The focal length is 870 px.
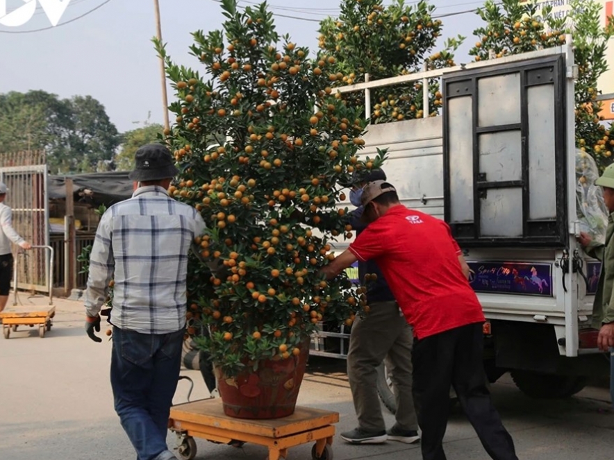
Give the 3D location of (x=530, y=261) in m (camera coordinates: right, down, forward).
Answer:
(1.56, 0.22, 6.07)

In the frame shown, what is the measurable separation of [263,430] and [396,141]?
9.92 ft

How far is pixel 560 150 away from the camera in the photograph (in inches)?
228

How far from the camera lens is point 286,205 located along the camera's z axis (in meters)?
5.40

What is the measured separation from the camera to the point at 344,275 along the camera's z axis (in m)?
5.80

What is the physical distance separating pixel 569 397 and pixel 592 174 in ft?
7.59

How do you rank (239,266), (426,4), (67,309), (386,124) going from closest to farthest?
(239,266) → (386,124) → (426,4) → (67,309)

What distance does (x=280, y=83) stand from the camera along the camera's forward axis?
5.67m

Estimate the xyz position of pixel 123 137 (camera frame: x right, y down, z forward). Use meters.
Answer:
(-13.09, -6.66, 62.86)

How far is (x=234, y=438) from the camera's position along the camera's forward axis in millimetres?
5346

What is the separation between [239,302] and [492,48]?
5.00 meters

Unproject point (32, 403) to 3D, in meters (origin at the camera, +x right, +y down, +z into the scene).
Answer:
(-2.32, 1.47, 7.47)

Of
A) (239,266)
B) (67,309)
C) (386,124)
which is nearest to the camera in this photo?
(239,266)

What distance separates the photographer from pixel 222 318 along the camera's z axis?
17.2ft

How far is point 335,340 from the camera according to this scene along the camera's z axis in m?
7.71

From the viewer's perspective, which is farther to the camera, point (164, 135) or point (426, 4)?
point (426, 4)

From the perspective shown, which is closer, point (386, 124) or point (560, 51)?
point (560, 51)

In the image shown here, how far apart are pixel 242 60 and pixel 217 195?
1.07 meters

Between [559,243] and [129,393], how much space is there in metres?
2.94

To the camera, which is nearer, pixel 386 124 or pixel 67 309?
pixel 386 124

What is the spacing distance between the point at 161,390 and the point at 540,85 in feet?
10.6

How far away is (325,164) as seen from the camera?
5.49 meters

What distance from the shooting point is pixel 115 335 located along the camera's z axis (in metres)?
4.80
